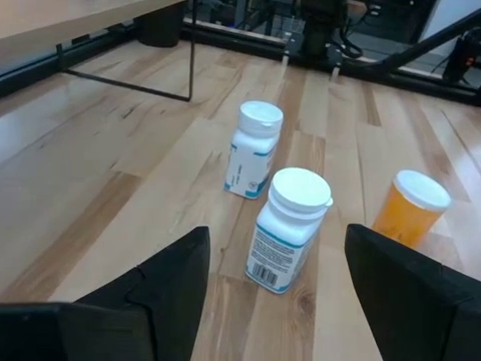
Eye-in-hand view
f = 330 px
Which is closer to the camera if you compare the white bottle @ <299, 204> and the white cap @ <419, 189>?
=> the white bottle
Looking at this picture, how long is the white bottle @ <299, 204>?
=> approx. 9.1 centimeters
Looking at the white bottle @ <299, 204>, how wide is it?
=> approx. 3.9 centimeters
